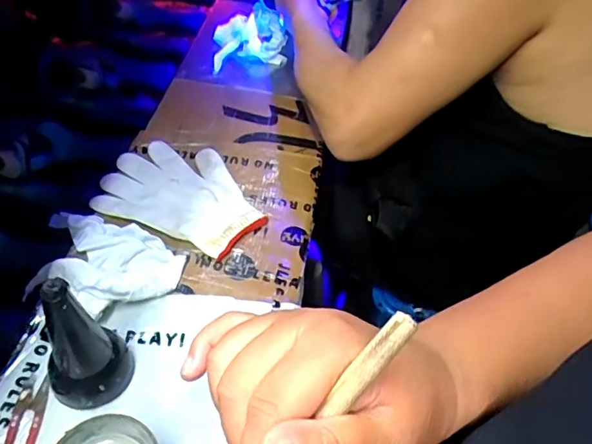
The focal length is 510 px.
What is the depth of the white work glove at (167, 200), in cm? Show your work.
Edge pixels: (116, 162), (266, 222)
Actual size ≈ 19.2 cm
Size in pixels = sqrt((266 - 116)^2 + (222 - 162)^2) = 162 px
Depth = focal length * actual size / size in pixels = 510 * 19.2 / 162 = 60.4 cm
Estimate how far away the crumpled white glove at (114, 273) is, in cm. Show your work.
Edge pixels: (50, 223), (185, 264)
Actual size ≈ 14.4 cm
Size in pixels = sqrt((185 - 50)^2 + (264 - 223)^2) = 141 px
Depth = focal length * actual size / size in pixels = 510 * 14.4 / 141 = 52.1 cm
